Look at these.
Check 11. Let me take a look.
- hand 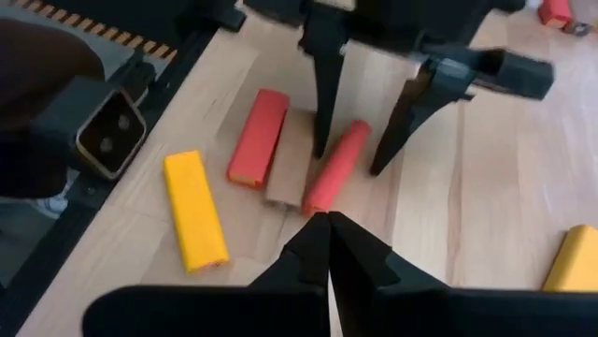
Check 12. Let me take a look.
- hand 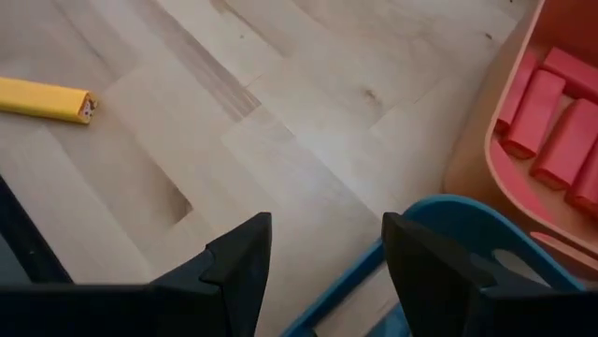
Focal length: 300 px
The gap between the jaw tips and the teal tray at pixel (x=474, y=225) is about 8.8 centimeters.
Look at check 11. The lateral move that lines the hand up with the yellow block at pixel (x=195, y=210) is 7.2 centimeters to the left.
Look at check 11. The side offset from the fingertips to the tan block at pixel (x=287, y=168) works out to 2.0 centimeters to the left.
